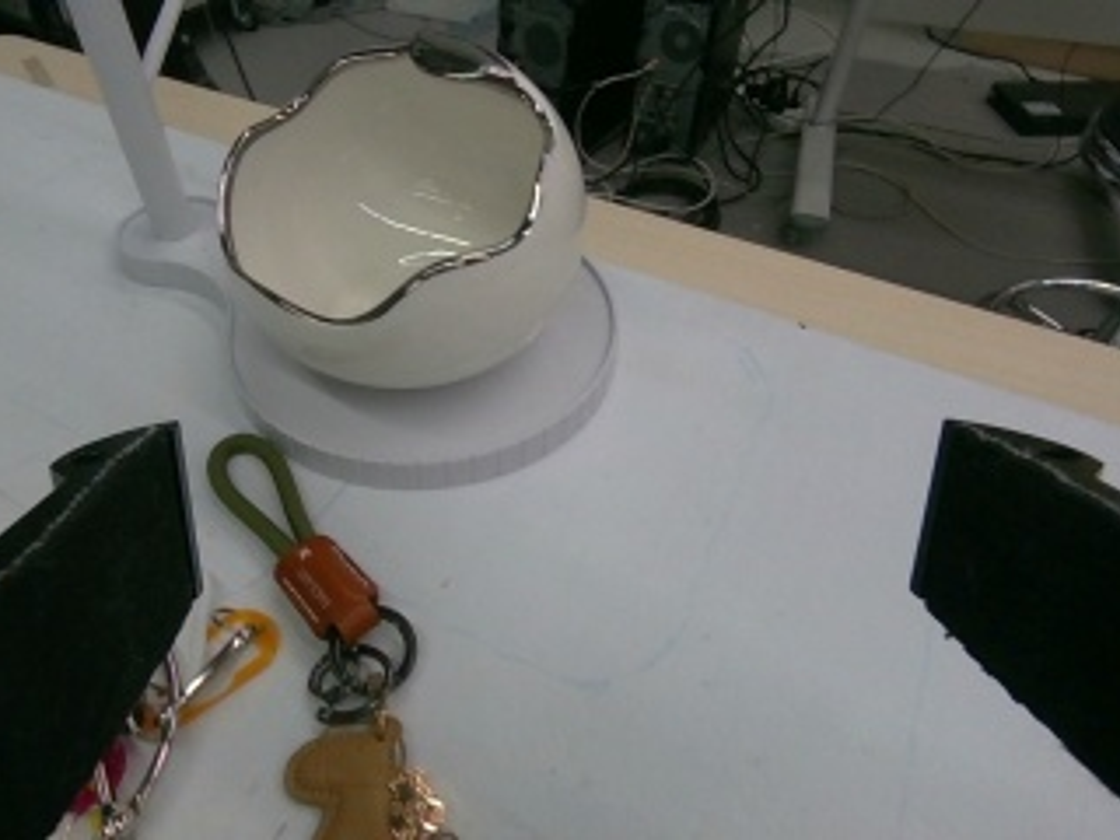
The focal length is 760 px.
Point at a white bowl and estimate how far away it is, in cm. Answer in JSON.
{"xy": [404, 190], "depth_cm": 32.4}
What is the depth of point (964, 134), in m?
1.726
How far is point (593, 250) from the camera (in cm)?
40.5
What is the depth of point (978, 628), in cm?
8.5
